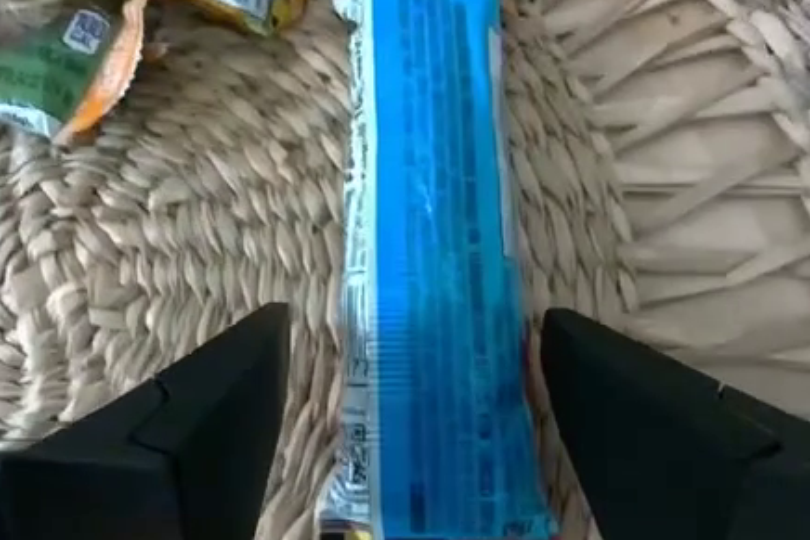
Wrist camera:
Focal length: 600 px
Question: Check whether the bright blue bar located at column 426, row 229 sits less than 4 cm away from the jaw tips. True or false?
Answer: True

